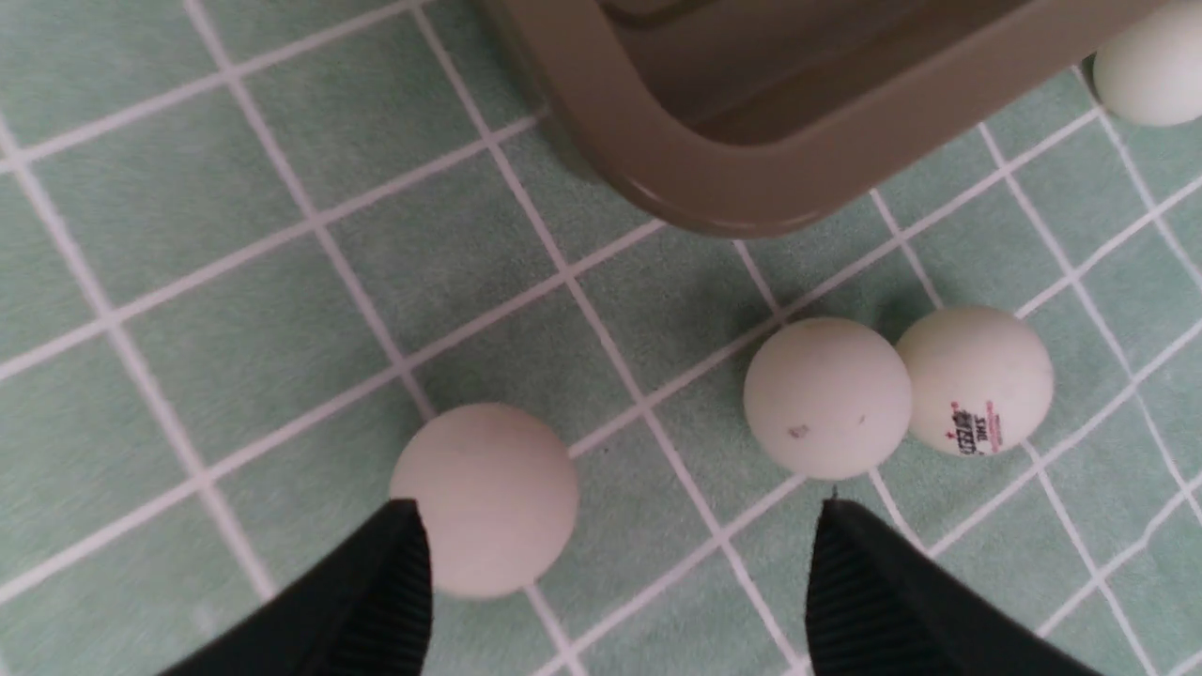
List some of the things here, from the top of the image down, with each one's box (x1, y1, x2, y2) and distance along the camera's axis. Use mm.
1. white ball: [1093, 0, 1202, 127]; 261 mm
2. brown plastic tray: [483, 0, 1165, 238]; 232 mm
3. white ball: [897, 307, 1054, 456]; 213 mm
4. white ball: [744, 318, 912, 480]; 199 mm
5. white ball: [390, 404, 579, 598]; 171 mm

